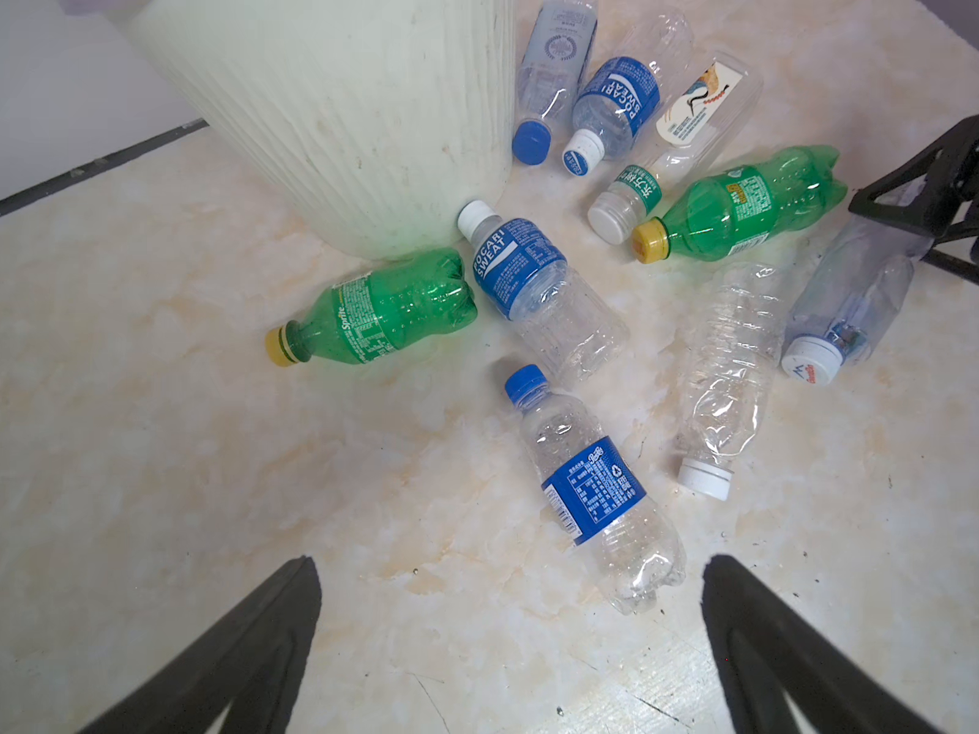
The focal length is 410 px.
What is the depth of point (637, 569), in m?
0.232
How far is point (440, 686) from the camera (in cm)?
27.3
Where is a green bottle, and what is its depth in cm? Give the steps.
Position in the image: (762, 200)
Endpoints: (633, 247), (832, 174)
Size in pixels = sqrt((832 - 633)^2 + (247 - 174)^2) = 212 px
Real size ≈ 15.5 cm
Distance from the camera = focal length * real size / size in pixels = 410 * 15.5 / 212 = 30.0 cm
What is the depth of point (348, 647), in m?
0.284
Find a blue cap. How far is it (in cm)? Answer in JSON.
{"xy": [533, 136], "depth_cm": 35.9}
